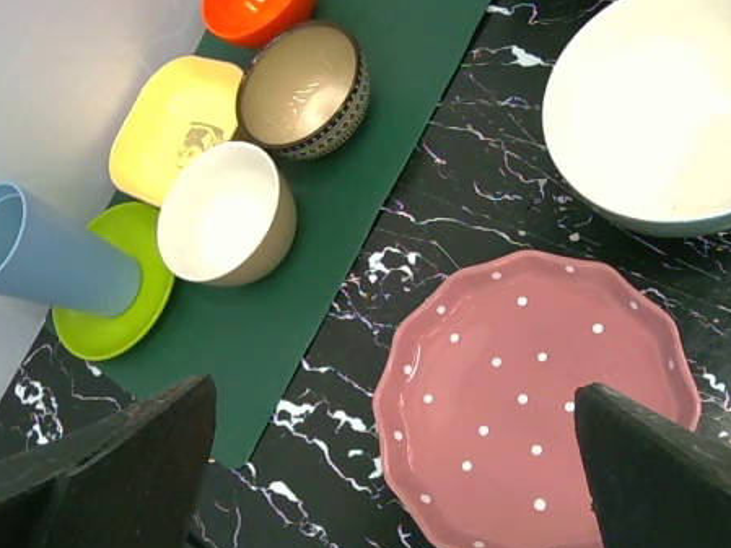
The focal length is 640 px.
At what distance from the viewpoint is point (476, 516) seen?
37.5cm

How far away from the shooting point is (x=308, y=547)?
0.431 metres

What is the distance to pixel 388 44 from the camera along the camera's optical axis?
55.0 centimetres

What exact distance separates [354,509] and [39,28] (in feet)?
1.544

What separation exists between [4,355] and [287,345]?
0.319 metres

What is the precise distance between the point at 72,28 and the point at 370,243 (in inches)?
13.02

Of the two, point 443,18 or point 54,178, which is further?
point 54,178

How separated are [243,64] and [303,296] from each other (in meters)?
0.257

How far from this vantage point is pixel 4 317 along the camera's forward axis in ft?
2.013

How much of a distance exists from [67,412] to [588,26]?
53.3cm

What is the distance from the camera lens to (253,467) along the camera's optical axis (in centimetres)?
47.4

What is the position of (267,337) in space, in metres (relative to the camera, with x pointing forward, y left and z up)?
(0.505, 0.077, -0.051)

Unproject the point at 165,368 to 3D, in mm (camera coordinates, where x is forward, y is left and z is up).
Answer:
(545, 170, -81)

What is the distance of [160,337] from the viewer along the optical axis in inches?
22.00

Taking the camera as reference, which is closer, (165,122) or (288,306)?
(288,306)

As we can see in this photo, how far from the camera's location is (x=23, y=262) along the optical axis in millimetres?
483

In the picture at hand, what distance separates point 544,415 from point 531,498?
0.050 m

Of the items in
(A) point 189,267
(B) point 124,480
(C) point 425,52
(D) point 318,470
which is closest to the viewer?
(B) point 124,480

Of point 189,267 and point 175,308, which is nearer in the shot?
point 189,267

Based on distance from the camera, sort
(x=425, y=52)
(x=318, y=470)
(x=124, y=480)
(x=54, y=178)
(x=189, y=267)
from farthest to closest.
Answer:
1. (x=54, y=178)
2. (x=425, y=52)
3. (x=189, y=267)
4. (x=318, y=470)
5. (x=124, y=480)

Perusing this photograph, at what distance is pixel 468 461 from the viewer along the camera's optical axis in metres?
0.389

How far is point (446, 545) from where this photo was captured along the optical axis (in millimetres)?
365

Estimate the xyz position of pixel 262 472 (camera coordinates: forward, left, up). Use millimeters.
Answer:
(468, 76, -148)
